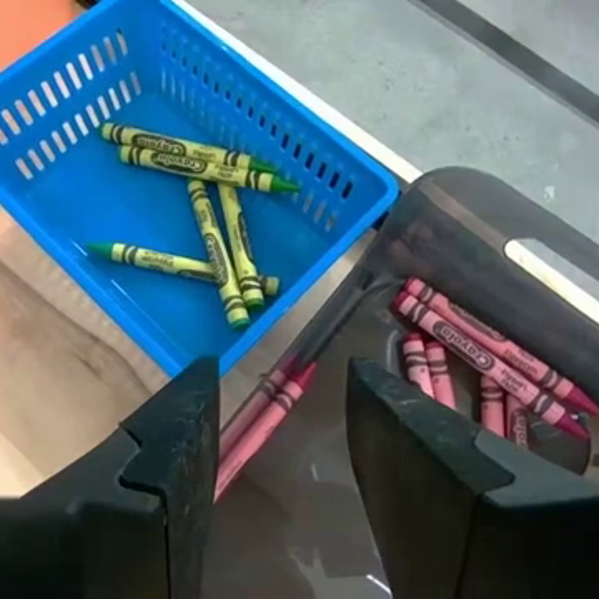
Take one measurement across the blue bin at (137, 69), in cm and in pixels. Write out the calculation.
True size: about 11.1 cm
Edge pixels: (62, 266), (257, 70)
Apparent size = sqrt((257 - 62)^2 + (266 - 70)^2) = 276 px
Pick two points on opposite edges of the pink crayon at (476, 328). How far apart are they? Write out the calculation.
True size: about 9.3 cm
Edge pixels: (408, 280), (597, 413)
Apparent size = sqrt((597 - 408)^2 + (413 - 280)^2) = 231 px
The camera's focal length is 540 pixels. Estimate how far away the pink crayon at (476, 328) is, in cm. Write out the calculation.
Distance = focal length * true size / apparent size = 540 * 9.3 / 231 = 21.7 cm
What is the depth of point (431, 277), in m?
0.242
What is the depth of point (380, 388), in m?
0.091
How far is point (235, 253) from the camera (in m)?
0.240
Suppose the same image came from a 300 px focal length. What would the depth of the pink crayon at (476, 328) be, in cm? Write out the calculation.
Distance = focal length * true size / apparent size = 300 * 9.3 / 231 = 12.1 cm
